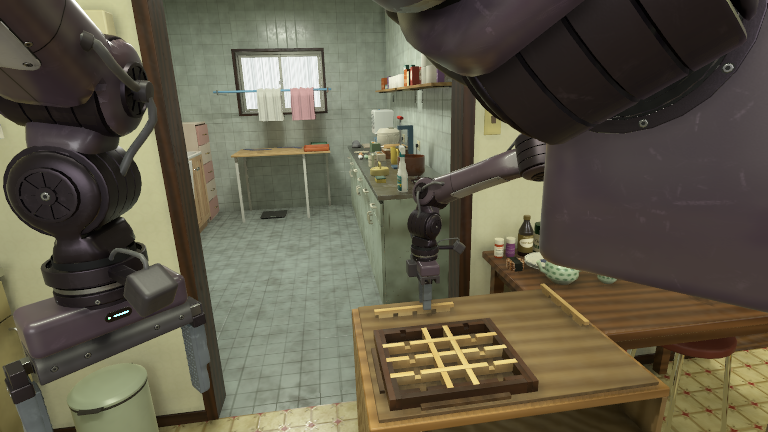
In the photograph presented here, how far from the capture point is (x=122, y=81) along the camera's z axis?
270 millimetres

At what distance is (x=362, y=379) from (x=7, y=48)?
77.0 cm

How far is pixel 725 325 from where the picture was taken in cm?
119.3

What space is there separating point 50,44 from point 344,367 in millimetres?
2120

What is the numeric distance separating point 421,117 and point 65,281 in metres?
3.332

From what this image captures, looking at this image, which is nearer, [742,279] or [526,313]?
[742,279]

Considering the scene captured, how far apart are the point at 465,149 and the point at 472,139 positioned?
0.048 m

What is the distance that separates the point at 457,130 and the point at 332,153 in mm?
3708

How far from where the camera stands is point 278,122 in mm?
5045

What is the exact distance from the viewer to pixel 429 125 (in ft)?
10.579

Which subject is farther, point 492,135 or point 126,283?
point 492,135

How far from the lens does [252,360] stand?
2225 mm

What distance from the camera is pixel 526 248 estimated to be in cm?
167.6

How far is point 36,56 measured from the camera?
0.709 ft

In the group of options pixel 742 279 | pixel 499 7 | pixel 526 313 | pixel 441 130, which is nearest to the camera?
pixel 499 7

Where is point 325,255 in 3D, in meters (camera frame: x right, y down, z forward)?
(-0.524, 0.354, 3.683)

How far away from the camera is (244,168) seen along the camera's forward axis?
5134 mm

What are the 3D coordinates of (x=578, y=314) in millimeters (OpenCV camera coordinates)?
(472, 239, 997)

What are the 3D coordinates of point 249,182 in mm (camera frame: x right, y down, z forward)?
(-1697, -423, 5189)

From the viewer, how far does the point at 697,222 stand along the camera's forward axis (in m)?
0.248

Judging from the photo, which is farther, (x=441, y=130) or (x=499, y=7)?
(x=441, y=130)

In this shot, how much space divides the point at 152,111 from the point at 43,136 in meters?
0.068

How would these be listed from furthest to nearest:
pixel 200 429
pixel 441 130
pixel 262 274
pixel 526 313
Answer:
pixel 262 274
pixel 441 130
pixel 200 429
pixel 526 313
